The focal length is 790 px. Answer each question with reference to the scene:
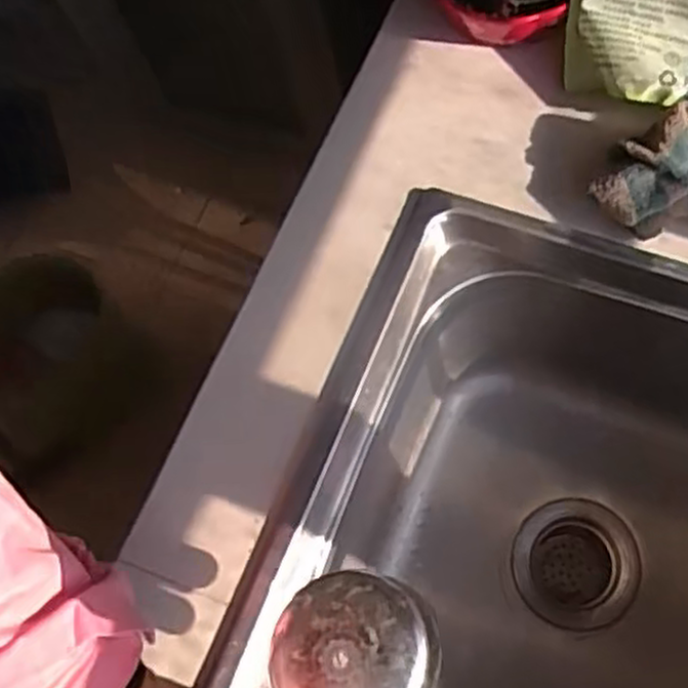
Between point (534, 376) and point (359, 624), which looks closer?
point (359, 624)

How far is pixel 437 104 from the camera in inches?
24.39

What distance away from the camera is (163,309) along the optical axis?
1437 mm

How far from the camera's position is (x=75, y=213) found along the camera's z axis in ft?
5.131

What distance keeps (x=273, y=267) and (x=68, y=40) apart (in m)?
1.122

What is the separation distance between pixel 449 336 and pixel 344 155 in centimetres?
17.5

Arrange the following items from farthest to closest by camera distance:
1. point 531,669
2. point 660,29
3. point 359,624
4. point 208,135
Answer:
point 208,135 → point 531,669 → point 660,29 → point 359,624

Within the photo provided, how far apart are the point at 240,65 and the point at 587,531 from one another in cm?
109.3

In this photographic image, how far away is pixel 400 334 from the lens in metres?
0.565

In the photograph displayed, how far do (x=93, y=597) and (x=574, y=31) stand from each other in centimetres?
51.5

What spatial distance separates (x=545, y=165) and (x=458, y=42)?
0.444 ft

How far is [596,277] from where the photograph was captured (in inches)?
22.10

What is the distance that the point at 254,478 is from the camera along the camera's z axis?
0.531 metres

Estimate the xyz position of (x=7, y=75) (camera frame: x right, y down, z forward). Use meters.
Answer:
(-0.628, -0.514, 1.609)

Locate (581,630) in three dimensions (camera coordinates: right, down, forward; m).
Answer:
(0.201, 0.238, 0.641)

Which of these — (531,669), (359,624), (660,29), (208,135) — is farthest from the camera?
(208,135)

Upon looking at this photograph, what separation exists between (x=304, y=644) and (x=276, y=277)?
1.112 ft

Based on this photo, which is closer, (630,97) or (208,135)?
(630,97)

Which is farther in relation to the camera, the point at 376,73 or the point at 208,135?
the point at 208,135

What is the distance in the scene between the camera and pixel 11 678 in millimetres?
371

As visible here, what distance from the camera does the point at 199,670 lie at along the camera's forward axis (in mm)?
495

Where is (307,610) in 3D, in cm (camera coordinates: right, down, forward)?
(-1.2, 9.8, 29.4)

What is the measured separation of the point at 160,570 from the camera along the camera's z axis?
0.521m
